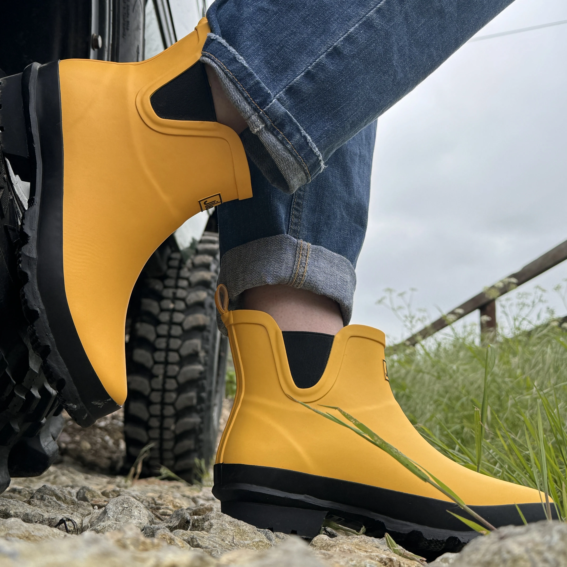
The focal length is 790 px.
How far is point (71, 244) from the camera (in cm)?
60.2
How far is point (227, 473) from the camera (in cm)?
67.7
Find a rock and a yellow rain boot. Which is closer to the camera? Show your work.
Rock: at (229, 532), depth ~ 58.2 cm
Yellow rain boot: at (330, 456), depth ~ 67.7 cm
Comparison: 58.2 < 67.7
Answer: rock
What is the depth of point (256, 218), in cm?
71.3
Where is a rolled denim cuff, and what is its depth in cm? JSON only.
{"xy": [264, 121], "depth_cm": 59.7}
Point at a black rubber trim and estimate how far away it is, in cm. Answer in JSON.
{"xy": [51, 263], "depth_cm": 58.4}
